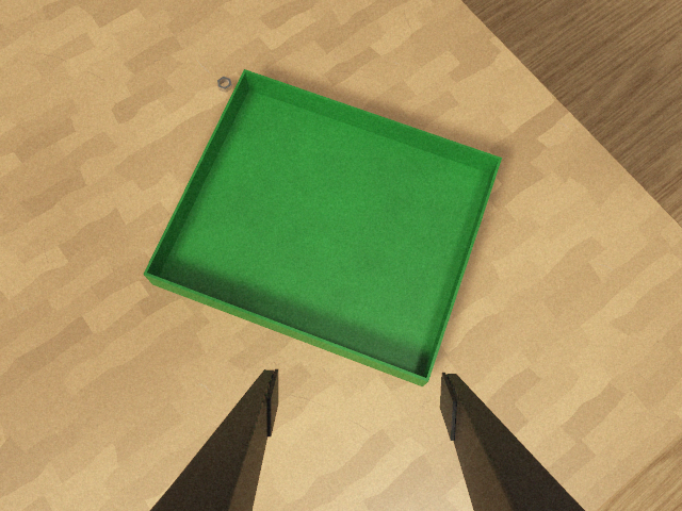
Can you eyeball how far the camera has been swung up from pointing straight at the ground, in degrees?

18

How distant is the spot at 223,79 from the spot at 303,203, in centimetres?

11.5

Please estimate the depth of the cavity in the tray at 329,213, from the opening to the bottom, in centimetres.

2.3

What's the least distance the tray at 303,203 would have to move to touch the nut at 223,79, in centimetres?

1.1

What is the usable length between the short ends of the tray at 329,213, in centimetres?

18.7

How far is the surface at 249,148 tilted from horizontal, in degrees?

0

